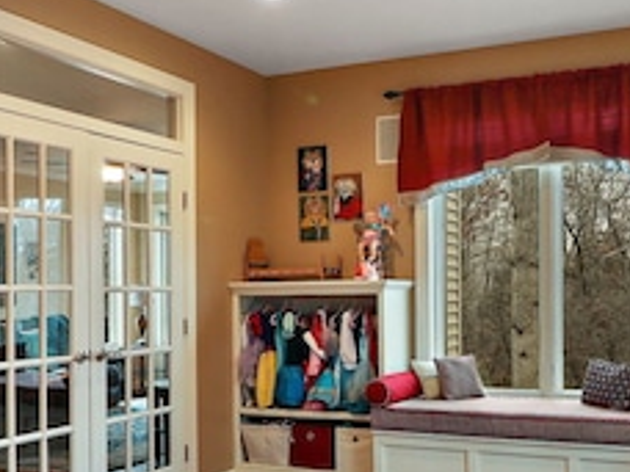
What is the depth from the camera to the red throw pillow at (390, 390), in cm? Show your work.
Opposite edges: (365, 396), (420, 380)
Physical span across the line of sight ≈ 32.2 cm
Span in the image = sqrt((420 - 365)^2 + (396 - 380)^2) = 57 px
Focal length ≈ 800 px
Depth = focal length * physical span / span in the image = 800 * 32.2 / 57 = 451.9 cm
